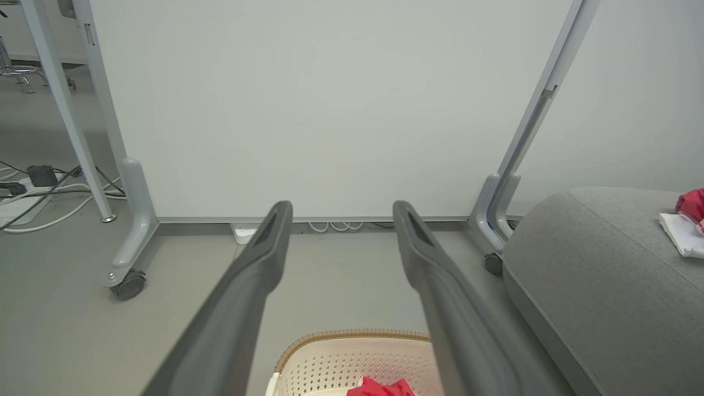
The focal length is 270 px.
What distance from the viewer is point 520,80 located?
2.105 ft

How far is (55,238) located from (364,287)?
2.684ft

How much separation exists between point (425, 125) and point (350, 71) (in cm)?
23.0

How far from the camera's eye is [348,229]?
86.2 centimetres

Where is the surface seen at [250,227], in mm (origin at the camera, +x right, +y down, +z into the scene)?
(-281, 109, 758)

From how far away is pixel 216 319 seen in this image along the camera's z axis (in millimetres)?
60

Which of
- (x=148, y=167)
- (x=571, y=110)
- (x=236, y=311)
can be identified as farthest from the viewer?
(x=571, y=110)

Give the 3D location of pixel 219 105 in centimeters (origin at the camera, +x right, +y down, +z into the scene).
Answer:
(-27.3, -17.5, 56.1)

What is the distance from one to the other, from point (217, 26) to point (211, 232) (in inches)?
21.04

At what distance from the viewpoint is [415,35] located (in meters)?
0.55

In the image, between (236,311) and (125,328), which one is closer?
(236,311)

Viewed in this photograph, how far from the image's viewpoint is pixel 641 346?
353mm

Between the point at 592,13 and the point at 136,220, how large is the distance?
3.854ft

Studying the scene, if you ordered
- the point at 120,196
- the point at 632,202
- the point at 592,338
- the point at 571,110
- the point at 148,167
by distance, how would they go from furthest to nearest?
the point at 120,196, the point at 571,110, the point at 148,167, the point at 632,202, the point at 592,338

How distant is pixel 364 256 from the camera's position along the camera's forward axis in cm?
77.0

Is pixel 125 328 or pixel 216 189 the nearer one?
pixel 125 328

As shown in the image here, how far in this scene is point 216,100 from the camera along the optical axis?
1.821 ft

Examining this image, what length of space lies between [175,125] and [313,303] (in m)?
0.49

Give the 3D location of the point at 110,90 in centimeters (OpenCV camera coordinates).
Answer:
(-47.1, -19.4, 51.0)

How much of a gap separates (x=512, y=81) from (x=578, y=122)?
0.28 metres

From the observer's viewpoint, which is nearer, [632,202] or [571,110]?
[632,202]

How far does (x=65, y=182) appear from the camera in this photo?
2.783 feet

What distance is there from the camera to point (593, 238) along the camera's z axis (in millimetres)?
450
